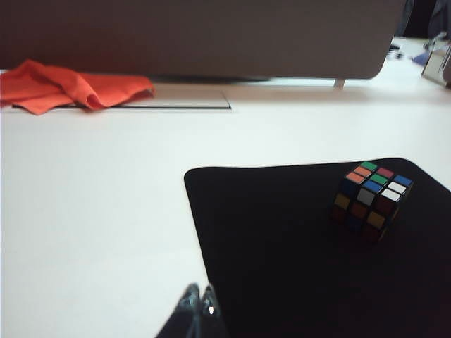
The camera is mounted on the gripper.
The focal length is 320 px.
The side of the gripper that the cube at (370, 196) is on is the right.
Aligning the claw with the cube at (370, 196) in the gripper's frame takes 0.15m right and 0.10m down.
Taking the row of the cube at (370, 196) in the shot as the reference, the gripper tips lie below it.
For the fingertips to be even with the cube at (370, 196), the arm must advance 0.21m.
